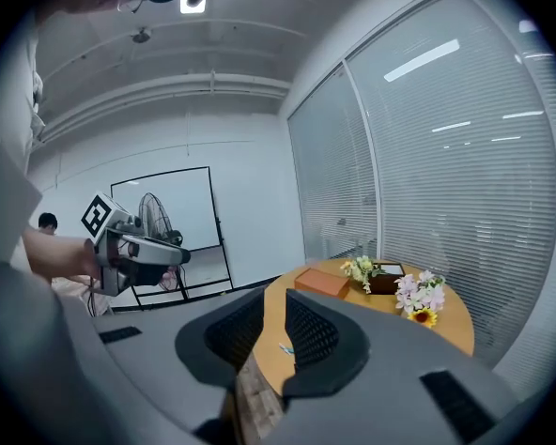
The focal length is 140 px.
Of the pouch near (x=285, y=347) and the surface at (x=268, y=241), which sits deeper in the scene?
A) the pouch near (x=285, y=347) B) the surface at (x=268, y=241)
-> B)
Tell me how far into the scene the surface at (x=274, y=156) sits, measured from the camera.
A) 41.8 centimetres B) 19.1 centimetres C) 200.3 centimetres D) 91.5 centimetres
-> C)
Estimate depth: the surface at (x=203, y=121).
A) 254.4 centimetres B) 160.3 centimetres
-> B)
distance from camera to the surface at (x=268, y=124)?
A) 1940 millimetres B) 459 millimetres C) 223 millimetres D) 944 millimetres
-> A)
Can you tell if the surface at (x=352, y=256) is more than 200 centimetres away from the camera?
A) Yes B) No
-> B)
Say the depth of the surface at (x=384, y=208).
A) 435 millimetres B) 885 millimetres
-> B)
